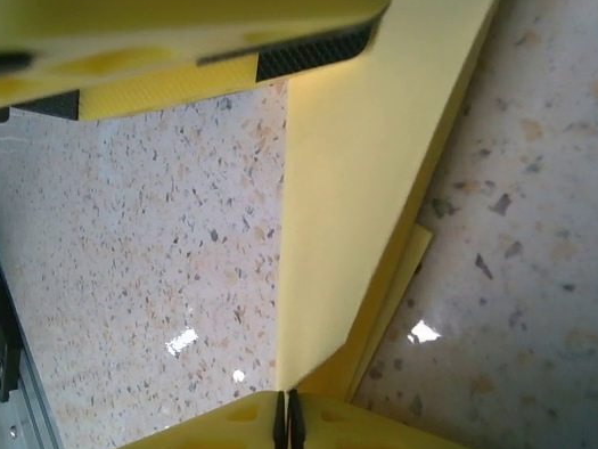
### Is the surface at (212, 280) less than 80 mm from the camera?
no

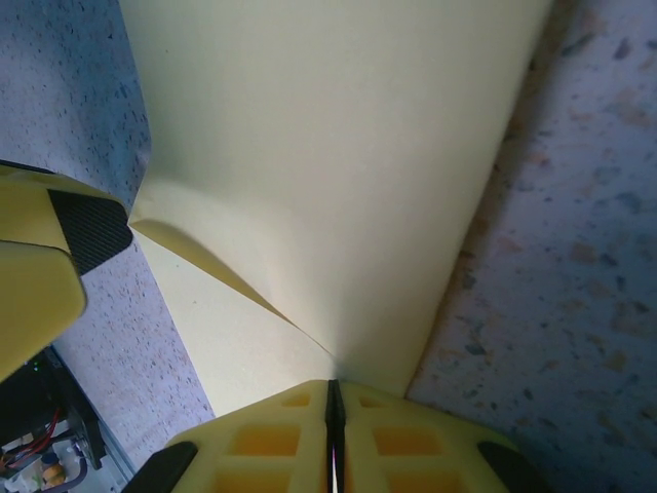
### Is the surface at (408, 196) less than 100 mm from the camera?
yes

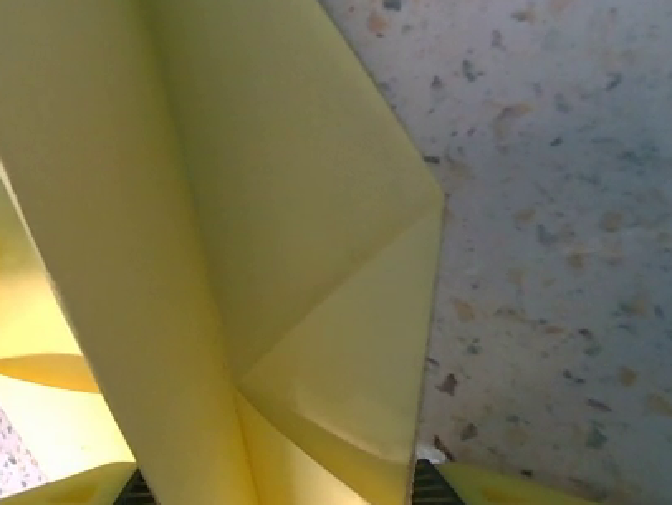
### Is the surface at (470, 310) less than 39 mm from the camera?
no

